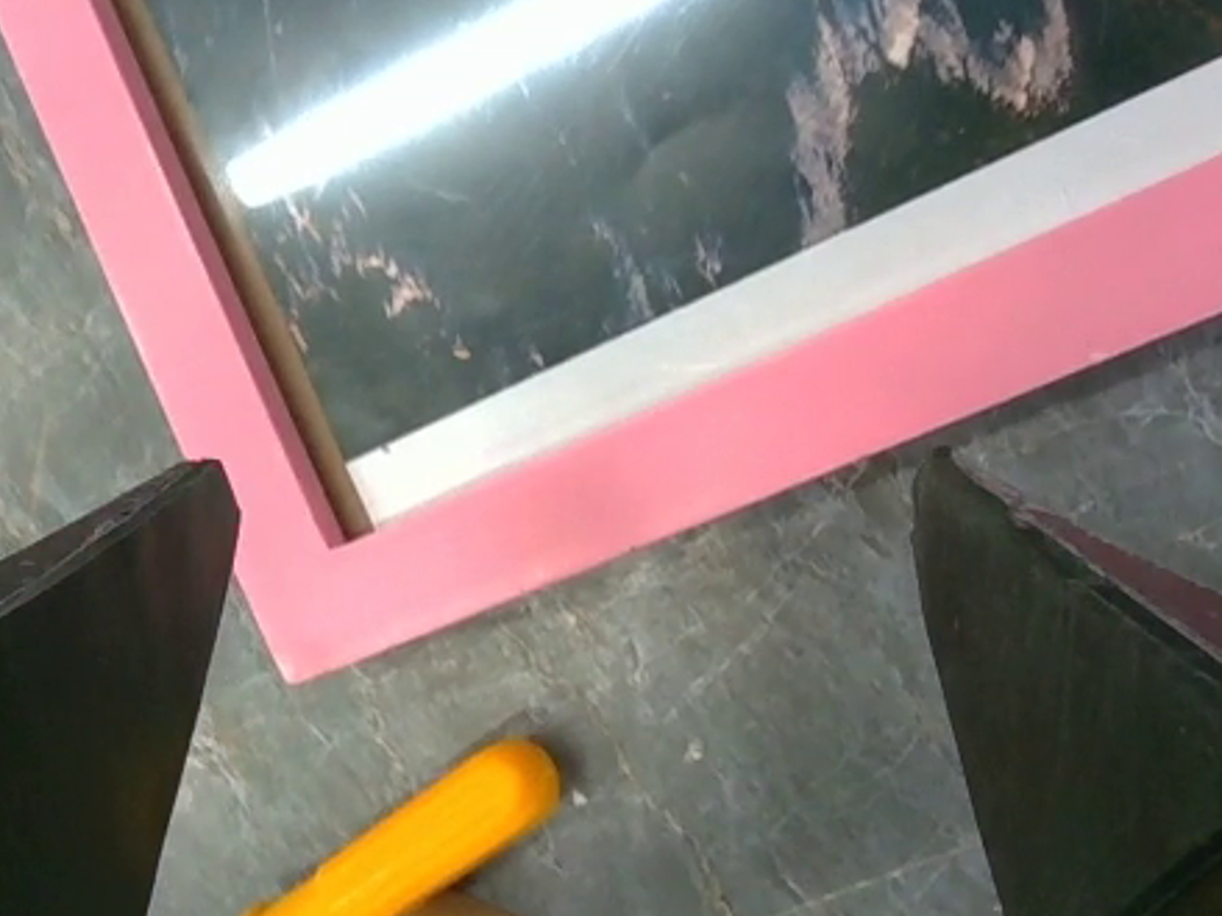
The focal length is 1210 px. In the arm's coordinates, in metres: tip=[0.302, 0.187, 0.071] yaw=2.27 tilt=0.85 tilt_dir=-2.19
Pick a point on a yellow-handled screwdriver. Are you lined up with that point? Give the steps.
Yellow-handled screwdriver: at (477, 811)
Going straight down, the gripper lands at: (649, 434)
Gap right in the picture ≈ -0.032 m
Gap up in the picture ≈ -0.069 m
Picture right, in the arm's axes = (cos(yaw), sin(yaw)) = (cos(2.27), sin(2.27)) = (-0.644, 0.765)
Picture up, in the arm's axes = (-sin(yaw), cos(yaw)) = (-0.765, -0.644)
Move = gap right × picture right + gap up × picture up = -0.032 × (-0.644, 0.765) + (-0.069) × (-0.765, -0.644) = (0.073, 0.020) m
Goal = tip + move = (0.302, 0.187) + (0.073, 0.020) = (0.375, 0.207) m
Length of the move = √(0.073² + 0.020²) = 0.076 m
Lined up (within 0.02 m)? 0.076 ≥ 0.02, so no
